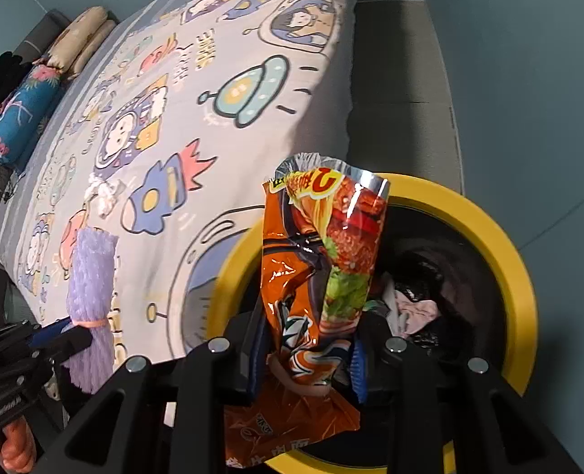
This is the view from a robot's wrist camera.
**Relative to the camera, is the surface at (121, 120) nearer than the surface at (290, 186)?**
no

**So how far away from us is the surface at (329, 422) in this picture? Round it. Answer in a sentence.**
The surface at (329, 422) is at a depth of 4 inches.

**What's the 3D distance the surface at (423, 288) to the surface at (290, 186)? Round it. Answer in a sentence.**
The vector from the surface at (423, 288) to the surface at (290, 186) has a length of 14 inches.

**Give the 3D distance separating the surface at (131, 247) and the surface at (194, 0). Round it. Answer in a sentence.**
As the crow flies, the surface at (131, 247) to the surface at (194, 0) is 40 inches.

